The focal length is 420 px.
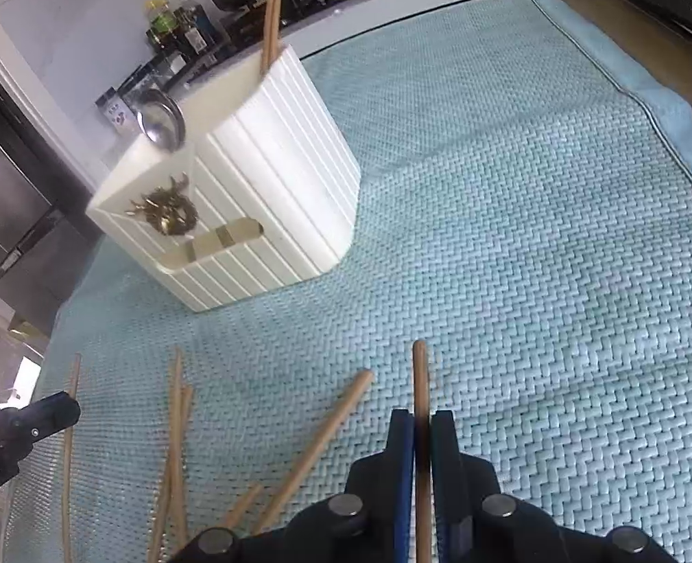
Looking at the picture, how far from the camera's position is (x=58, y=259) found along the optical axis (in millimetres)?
1074

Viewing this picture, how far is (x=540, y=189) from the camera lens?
245mm

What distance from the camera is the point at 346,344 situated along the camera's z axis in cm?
24.2

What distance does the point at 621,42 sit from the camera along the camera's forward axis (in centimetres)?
31.6

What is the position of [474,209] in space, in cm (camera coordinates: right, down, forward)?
(8.2, -4.7, 26.2)

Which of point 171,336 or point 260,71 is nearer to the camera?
point 260,71

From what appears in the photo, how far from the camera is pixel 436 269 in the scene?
0.244m

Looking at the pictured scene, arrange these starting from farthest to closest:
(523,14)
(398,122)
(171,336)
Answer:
1. (523,14)
2. (398,122)
3. (171,336)

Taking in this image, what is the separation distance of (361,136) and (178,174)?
21.4cm

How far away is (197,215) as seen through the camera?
9.84 inches

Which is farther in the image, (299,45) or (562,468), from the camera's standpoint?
(299,45)

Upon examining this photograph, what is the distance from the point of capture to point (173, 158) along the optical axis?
0.712 feet

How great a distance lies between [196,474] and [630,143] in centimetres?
36.2

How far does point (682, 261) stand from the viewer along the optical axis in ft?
0.547

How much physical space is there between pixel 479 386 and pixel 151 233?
0.741 ft

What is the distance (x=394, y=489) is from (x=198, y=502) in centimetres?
19.8

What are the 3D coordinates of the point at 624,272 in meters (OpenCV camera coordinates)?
(0.141, -0.006, 0.181)

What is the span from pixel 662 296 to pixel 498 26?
0.438m

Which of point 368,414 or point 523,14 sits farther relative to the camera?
point 523,14

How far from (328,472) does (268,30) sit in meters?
0.301

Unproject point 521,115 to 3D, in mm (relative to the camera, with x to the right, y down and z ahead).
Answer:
(136, -137, 300)

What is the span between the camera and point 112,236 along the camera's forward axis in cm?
26.9

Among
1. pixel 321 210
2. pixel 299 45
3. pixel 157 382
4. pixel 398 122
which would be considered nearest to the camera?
pixel 321 210
